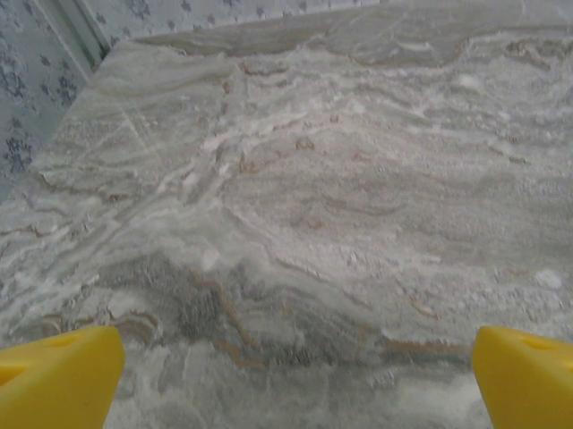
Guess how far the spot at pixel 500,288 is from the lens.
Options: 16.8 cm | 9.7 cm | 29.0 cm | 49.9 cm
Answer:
16.8 cm
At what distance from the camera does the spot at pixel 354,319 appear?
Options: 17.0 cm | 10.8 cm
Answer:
17.0 cm
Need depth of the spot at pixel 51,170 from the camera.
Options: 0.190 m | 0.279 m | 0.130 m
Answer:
0.279 m
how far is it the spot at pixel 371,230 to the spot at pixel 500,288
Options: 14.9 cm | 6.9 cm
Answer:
6.9 cm
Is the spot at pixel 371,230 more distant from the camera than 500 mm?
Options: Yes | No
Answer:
No
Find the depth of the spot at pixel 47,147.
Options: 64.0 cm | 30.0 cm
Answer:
30.0 cm
